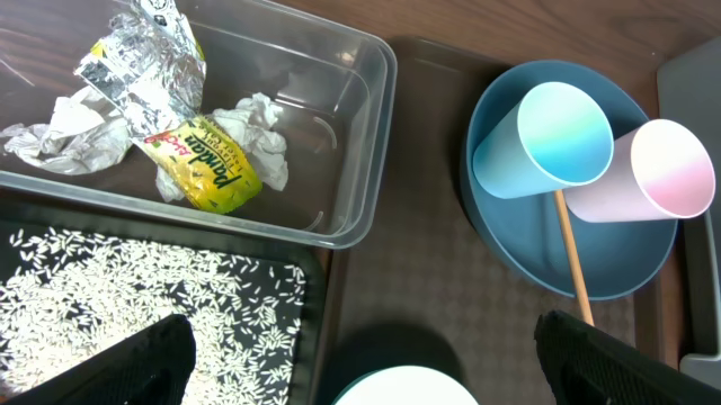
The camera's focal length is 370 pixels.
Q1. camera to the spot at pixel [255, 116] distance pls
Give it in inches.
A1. About 10.2 in.

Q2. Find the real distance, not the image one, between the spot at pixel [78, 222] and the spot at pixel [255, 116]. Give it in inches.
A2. approx 5.4 in

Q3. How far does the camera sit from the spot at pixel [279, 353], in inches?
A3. Somewhere near 10.1 in.

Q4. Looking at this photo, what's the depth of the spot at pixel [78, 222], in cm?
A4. Roughly 24.4 cm from the viewpoint.

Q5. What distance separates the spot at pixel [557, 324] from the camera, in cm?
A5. About 8.8 cm.

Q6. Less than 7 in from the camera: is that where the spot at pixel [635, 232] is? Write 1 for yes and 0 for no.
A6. 0

